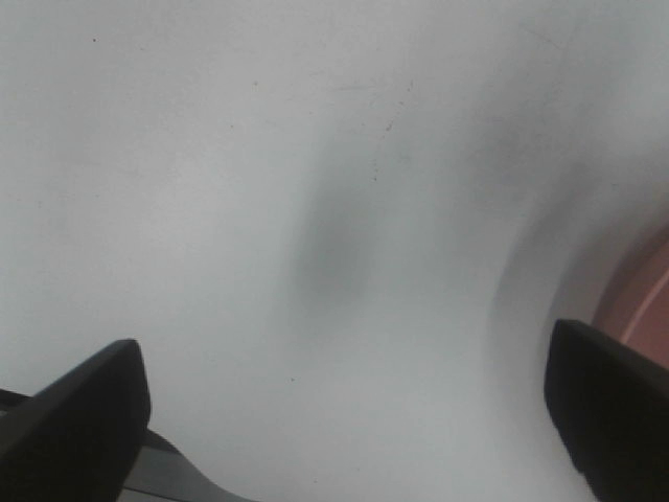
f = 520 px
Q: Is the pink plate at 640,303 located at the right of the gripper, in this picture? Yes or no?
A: yes
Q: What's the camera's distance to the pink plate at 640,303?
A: 22.1 centimetres
